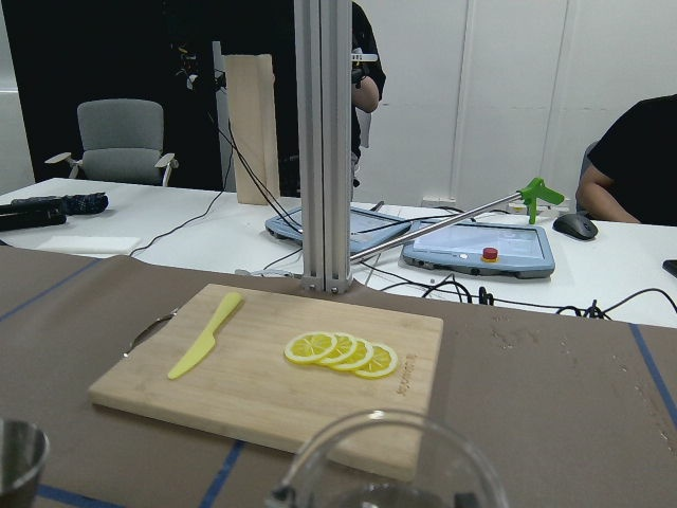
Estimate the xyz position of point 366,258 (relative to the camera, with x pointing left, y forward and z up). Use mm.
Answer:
(-57, 1036, -13)

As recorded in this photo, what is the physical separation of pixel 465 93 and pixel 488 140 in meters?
0.253

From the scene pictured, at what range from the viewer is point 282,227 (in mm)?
1151

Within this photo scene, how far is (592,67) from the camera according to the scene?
218.5cm

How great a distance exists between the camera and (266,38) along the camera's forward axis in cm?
119.7

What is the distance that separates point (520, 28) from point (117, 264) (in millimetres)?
2091

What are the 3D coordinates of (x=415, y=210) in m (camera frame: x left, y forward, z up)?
(-0.201, 1.304, 0.113)

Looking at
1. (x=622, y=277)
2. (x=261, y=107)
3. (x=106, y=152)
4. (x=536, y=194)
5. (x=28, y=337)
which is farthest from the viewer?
(x=106, y=152)

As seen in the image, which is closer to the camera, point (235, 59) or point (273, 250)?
point (273, 250)

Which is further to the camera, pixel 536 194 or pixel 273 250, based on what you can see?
pixel 536 194

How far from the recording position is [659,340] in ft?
1.944

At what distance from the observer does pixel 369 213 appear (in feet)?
3.988

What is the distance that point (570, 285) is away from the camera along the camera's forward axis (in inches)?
36.92

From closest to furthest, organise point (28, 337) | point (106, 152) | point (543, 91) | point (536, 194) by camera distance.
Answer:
1. point (28, 337)
2. point (536, 194)
3. point (543, 91)
4. point (106, 152)

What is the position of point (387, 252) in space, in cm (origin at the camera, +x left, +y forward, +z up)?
(-10.5, 107.5, 0.0)

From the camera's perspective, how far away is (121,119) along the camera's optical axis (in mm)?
2527

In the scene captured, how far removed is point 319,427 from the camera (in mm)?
443

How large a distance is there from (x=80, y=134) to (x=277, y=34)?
1.832 metres

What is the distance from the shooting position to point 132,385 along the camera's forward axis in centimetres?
49.5

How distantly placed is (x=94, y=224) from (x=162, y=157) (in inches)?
52.00

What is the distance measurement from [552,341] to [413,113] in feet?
6.660

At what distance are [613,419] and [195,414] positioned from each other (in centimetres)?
40.1

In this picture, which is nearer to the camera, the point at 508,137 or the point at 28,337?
the point at 28,337
